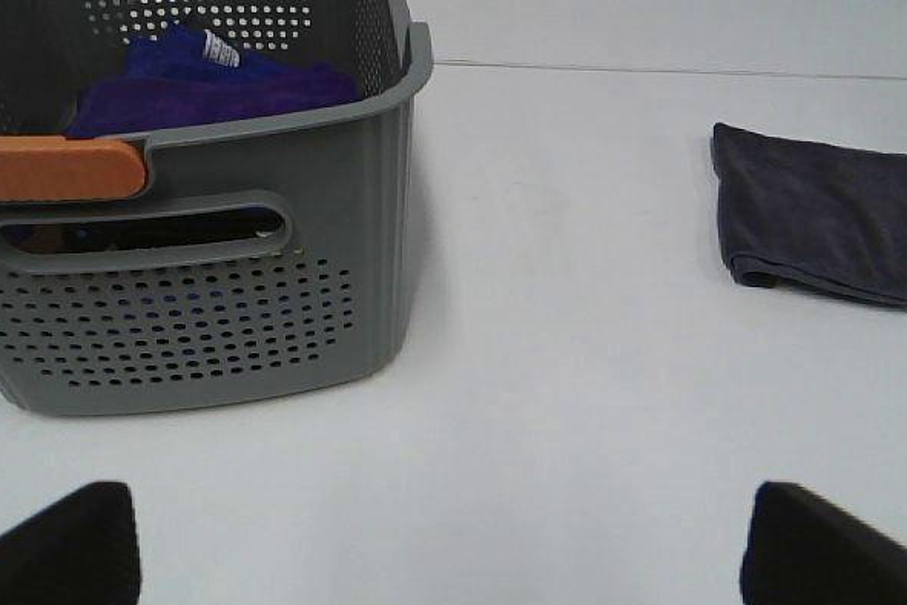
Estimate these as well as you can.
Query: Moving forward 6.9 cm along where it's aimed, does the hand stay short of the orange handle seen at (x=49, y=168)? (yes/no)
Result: yes
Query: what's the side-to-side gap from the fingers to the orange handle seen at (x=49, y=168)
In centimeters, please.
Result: 12.5 to the left
